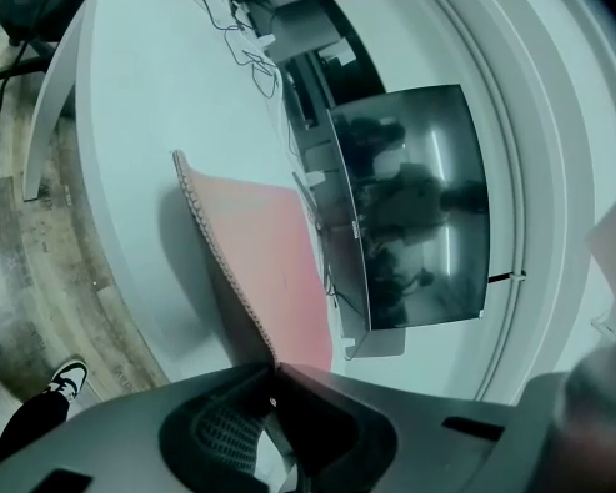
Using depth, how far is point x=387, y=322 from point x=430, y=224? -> 29.9 centimetres
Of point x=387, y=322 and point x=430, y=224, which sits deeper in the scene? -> point x=387, y=322
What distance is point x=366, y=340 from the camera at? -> 69.7 centimetres
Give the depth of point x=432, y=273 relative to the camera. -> 47.4 centimetres
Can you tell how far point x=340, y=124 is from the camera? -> 43.8 centimetres
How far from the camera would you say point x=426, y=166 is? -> 42.2 centimetres
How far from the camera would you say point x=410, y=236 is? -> 46.7 centimetres
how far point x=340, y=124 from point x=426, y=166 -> 22.5 centimetres
